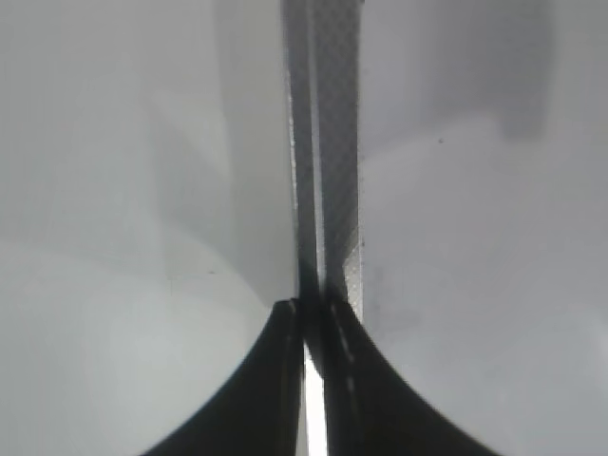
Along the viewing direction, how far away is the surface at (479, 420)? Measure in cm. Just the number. 13.2
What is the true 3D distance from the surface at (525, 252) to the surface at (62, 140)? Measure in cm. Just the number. 11.6
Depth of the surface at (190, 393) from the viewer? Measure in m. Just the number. 0.129
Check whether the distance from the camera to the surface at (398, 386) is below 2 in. nope
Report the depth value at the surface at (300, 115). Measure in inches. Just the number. 4.0
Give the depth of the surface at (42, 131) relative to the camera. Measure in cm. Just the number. 11.0
